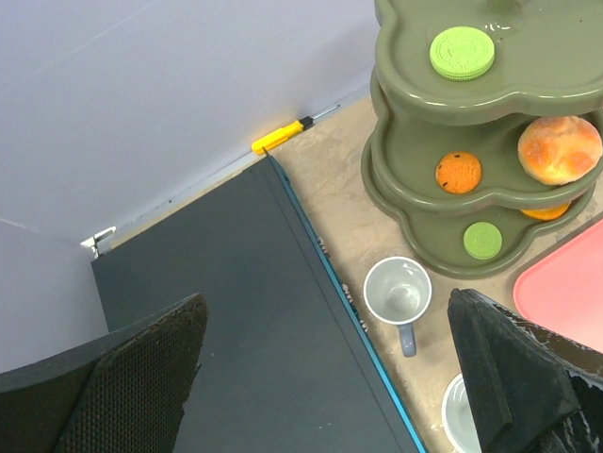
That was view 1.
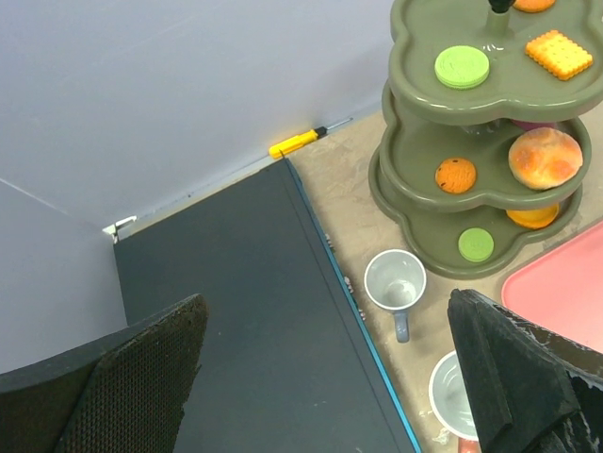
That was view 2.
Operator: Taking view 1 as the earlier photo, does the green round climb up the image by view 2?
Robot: no
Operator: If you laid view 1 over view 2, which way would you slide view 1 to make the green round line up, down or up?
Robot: down
